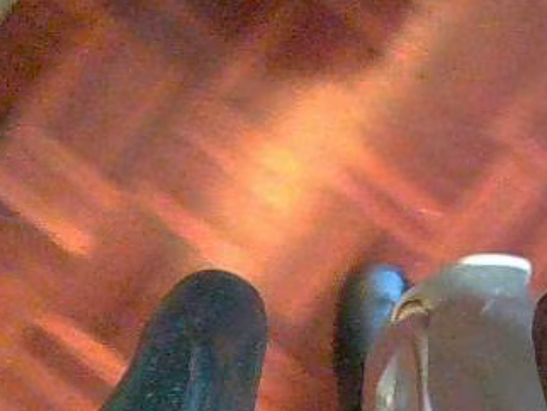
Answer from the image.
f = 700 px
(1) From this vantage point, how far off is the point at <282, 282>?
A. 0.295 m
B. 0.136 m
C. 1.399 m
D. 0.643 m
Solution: D. 0.643 m
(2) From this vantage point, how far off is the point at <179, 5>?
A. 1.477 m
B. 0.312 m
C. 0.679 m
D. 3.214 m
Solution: C. 0.679 m
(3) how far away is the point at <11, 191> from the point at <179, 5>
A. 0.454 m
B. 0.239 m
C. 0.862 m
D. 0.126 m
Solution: B. 0.239 m
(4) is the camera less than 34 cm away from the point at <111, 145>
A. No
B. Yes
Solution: A. No
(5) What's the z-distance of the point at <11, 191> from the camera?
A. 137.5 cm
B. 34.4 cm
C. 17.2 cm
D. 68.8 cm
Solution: D. 68.8 cm
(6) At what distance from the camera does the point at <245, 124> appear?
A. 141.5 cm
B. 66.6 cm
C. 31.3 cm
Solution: B. 66.6 cm
